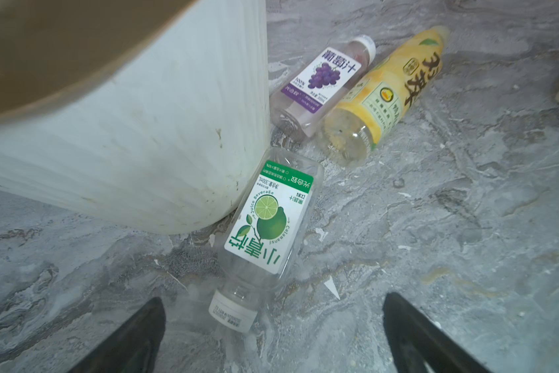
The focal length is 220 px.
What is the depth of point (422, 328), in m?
0.072
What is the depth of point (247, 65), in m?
0.133
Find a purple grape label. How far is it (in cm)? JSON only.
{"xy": [330, 71], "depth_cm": 27.5}
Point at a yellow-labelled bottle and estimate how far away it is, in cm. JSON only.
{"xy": [365, 115], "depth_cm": 21.9}
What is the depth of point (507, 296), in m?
0.203
